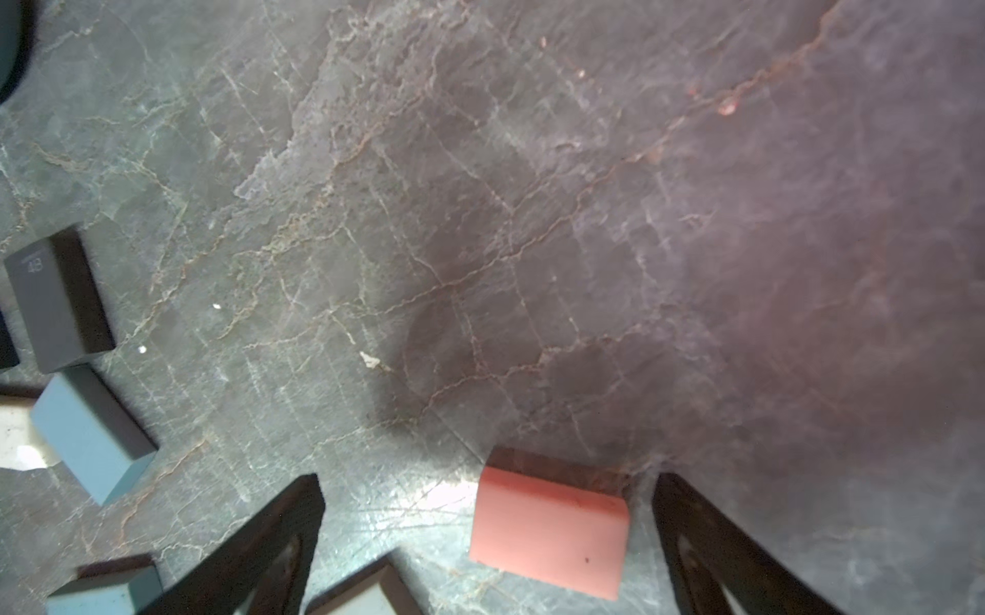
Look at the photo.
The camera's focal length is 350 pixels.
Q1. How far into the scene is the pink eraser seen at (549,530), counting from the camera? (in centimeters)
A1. ~10.2 centimeters.

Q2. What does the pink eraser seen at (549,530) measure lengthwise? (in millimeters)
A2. ~44 millimeters.

